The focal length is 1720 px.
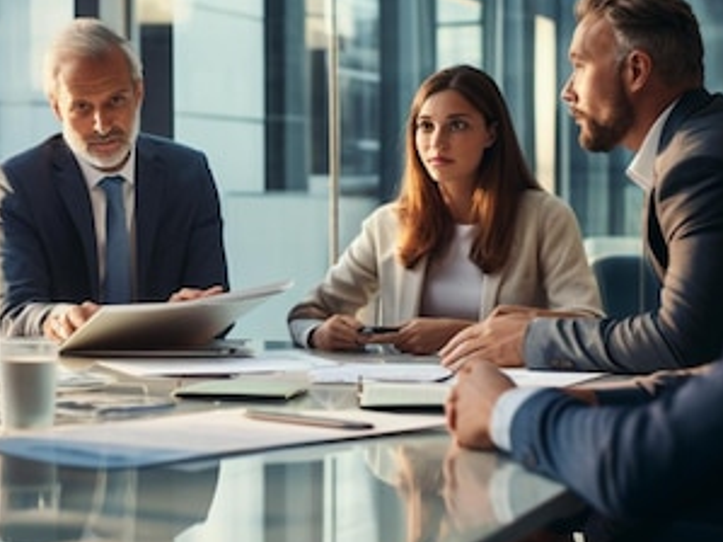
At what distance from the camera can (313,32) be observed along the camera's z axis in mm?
6076

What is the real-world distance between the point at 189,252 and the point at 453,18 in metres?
2.26

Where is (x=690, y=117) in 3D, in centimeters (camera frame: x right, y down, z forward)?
(55, -26, 292)

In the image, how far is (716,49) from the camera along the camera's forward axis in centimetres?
553

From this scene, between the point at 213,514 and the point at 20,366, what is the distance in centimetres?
59

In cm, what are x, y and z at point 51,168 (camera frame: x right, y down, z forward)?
(-70, -23, 386)

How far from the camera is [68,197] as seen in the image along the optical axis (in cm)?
382

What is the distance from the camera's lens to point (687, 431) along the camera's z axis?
155 cm

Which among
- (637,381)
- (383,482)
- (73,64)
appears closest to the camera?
(383,482)

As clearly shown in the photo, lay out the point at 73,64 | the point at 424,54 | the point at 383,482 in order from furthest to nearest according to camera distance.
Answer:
1. the point at 424,54
2. the point at 73,64
3. the point at 383,482

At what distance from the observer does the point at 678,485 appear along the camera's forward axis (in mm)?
1564

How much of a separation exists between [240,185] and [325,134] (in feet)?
1.24

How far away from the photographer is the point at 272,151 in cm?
615

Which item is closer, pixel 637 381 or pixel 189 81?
pixel 637 381

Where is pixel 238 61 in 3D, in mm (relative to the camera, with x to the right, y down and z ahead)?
(-444, -756, 6178)

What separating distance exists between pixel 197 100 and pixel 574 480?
4679mm

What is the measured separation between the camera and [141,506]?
5.31ft

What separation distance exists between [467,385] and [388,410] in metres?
0.32

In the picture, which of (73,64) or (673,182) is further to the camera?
(73,64)

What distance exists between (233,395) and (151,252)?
59.4 inches

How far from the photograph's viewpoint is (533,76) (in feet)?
19.1

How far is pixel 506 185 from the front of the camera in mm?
3877

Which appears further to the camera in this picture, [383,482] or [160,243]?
[160,243]
